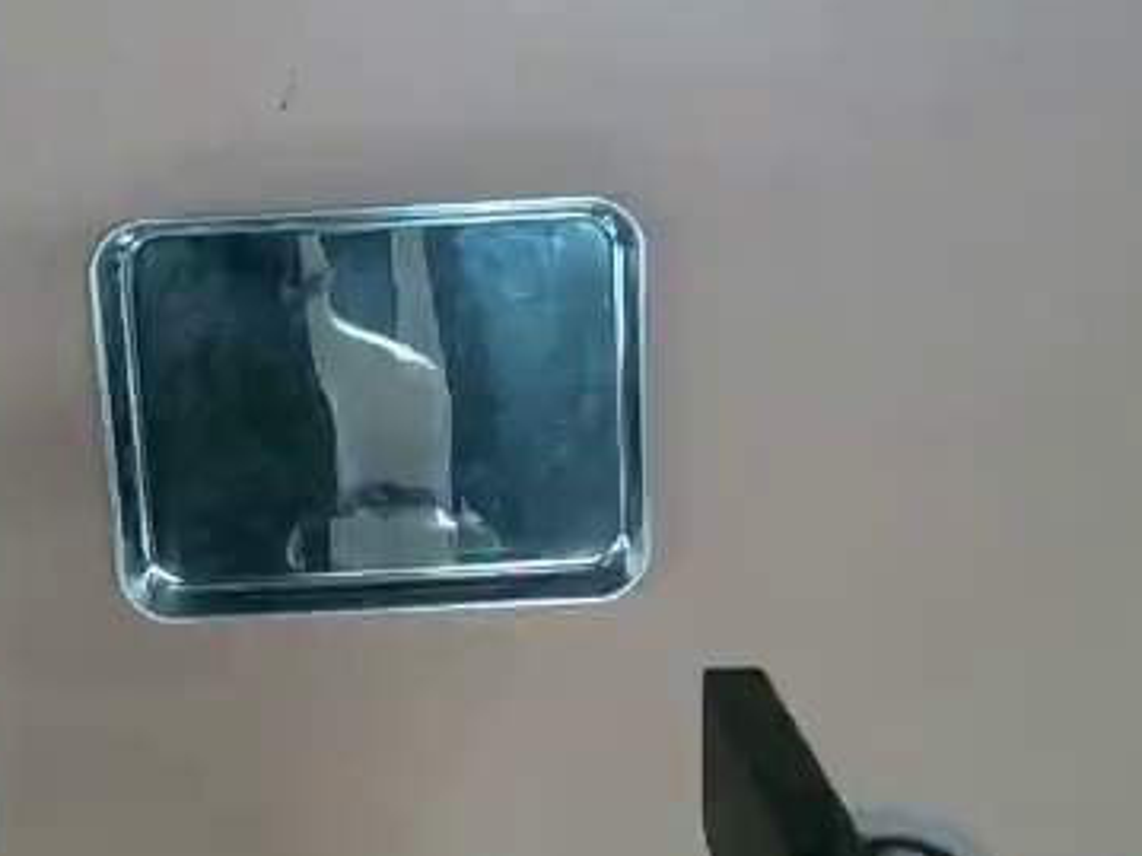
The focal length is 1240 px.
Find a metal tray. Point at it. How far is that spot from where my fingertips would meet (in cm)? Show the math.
Where the fingertips would meet: pixel (350, 679), depth ≈ 15.6 cm
Metal tray: pixel (373, 408), depth ≈ 61.3 cm
Forward = object depth - fingertip depth = 61.3 - 15.6 = 45.7 cm
Right of the fingertips ≈ -1.3 cm
Down from the fingertips ≈ 2.6 cm
Straight-line distance = √(forward² + right² + down²) = √(45.7² + (-1.3)² + 2.6²) = 45.8 cm
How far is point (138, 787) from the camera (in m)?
0.648
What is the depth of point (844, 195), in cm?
60.1
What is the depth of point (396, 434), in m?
0.615
